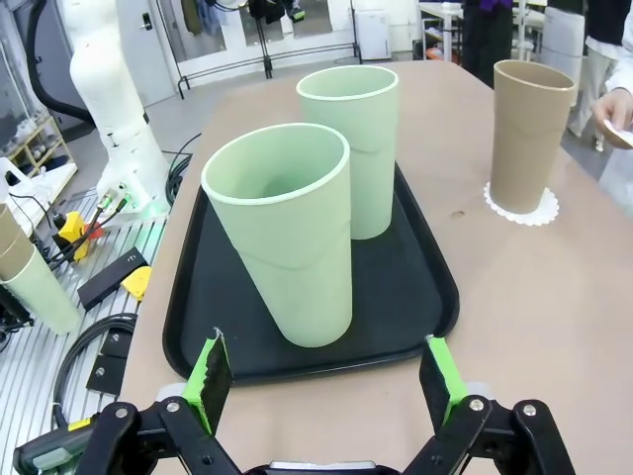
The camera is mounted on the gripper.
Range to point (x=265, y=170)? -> 23.7 cm
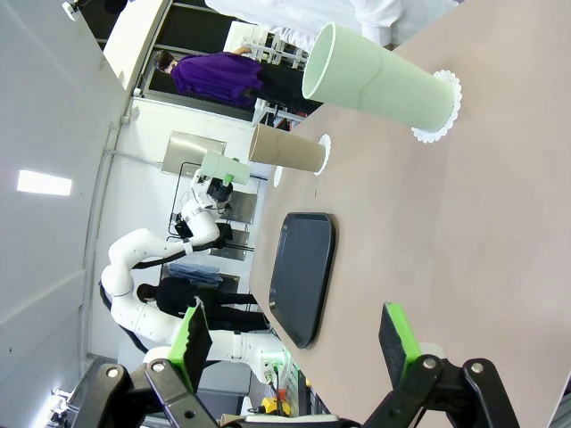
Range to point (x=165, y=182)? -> 427.5 cm
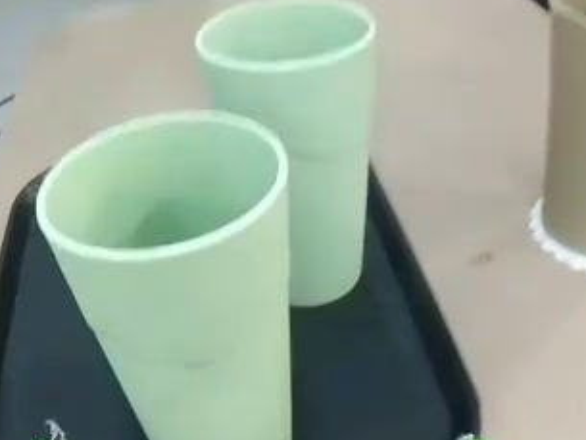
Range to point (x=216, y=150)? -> 26.0 cm
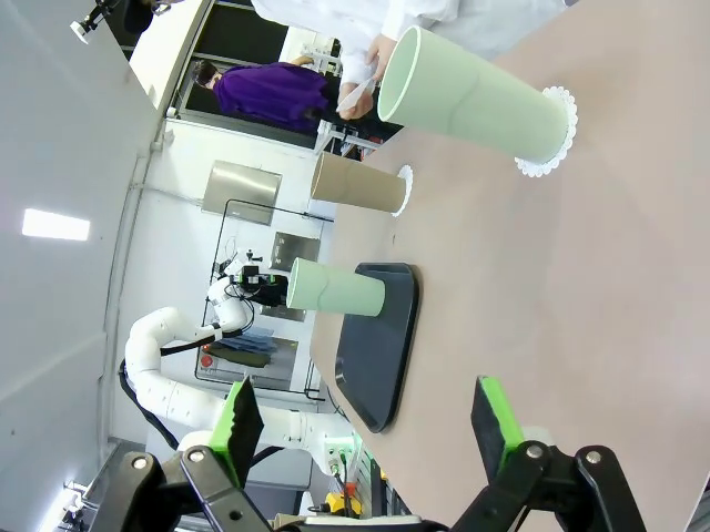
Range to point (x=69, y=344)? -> 296.7 cm
